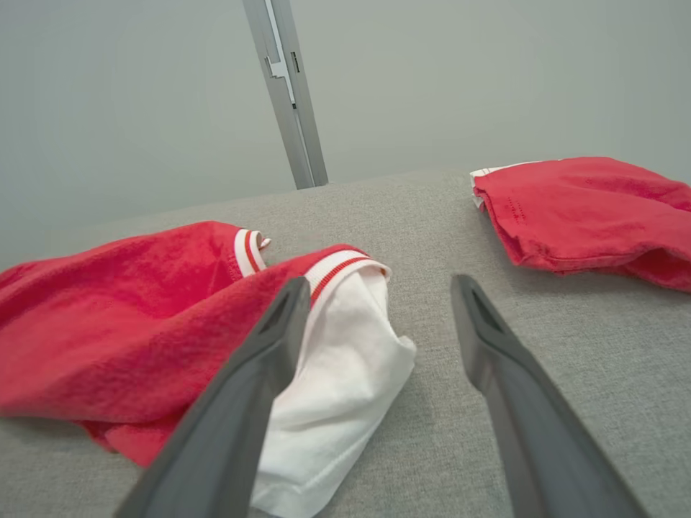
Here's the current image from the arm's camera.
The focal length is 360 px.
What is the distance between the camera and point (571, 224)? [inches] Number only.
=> 9.1
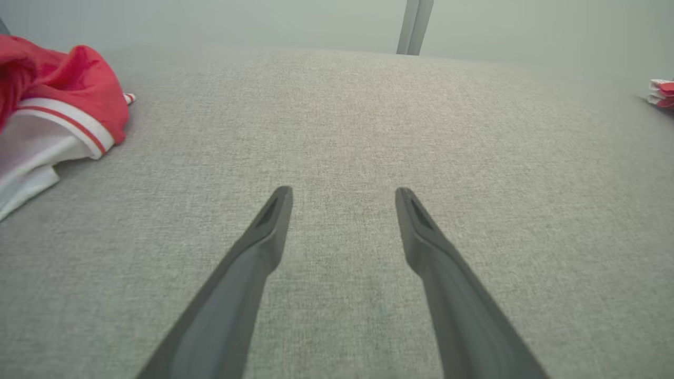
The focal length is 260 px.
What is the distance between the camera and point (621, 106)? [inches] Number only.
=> 12.7
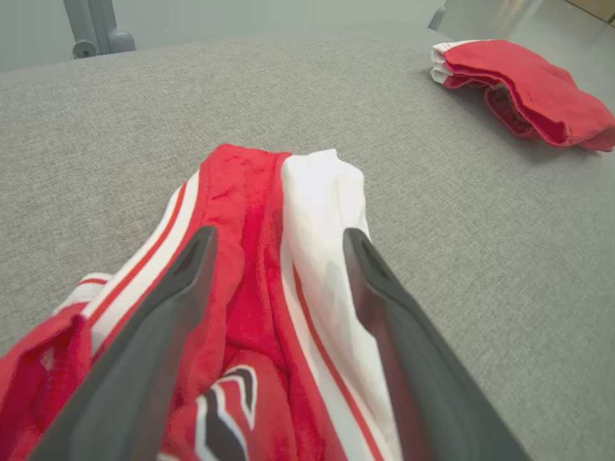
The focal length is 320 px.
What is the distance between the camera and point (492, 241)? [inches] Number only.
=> 8.6
